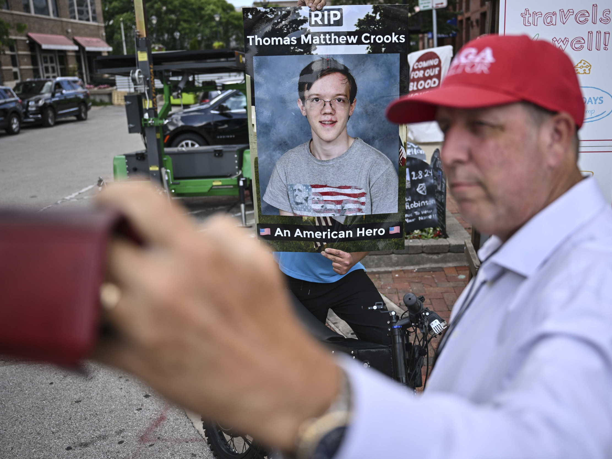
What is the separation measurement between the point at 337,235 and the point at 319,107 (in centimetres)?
77

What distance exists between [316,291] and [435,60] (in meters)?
9.65

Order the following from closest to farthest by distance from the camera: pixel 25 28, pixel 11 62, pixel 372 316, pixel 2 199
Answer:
pixel 372 316
pixel 2 199
pixel 25 28
pixel 11 62

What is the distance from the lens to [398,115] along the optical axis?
1.34 metres

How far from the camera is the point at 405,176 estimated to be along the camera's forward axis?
3.16 metres

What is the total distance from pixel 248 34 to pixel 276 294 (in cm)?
271

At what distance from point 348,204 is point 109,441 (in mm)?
2198

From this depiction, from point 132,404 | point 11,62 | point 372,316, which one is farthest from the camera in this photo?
point 11,62

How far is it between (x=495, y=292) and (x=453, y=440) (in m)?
0.52

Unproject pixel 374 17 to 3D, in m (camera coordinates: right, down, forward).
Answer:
(0.39, -1.21, 3.01)

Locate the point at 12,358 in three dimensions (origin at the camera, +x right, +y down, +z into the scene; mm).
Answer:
(-2442, 1077, 4389)

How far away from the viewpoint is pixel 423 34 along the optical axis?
26.2 m

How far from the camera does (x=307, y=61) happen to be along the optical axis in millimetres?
3074

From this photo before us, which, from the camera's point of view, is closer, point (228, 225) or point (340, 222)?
point (228, 225)

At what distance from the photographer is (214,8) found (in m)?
58.7

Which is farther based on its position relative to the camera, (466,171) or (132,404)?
(132,404)

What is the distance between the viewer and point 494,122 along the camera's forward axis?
1051 millimetres

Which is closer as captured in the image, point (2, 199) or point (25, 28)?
point (2, 199)

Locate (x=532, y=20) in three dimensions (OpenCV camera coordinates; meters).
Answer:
(1.60, -1.47, 3.70)

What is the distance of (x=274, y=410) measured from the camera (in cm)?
62

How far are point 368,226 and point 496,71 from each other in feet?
7.03

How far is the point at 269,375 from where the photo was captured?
2.02 ft

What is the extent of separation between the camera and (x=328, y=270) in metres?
3.16
